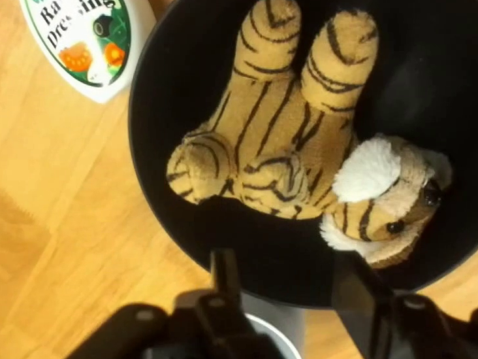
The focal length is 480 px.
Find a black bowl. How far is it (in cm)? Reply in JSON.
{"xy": [446, 97], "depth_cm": 22.5}
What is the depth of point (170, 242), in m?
0.347
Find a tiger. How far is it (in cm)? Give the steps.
Pixel: (271, 154)
Edge pixels: (226, 89), (449, 167)
Size in the image = √((449 - 226)² + (167 - 89)²) = 236 px
Actual size ≈ 11.5 cm
Depth = focal length × actual size / size in the image = 480 × 11.5 / 236 = 23.4 cm
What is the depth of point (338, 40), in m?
0.204
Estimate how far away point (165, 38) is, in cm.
21.2
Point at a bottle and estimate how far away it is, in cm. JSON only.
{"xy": [89, 25], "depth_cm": 24.1}
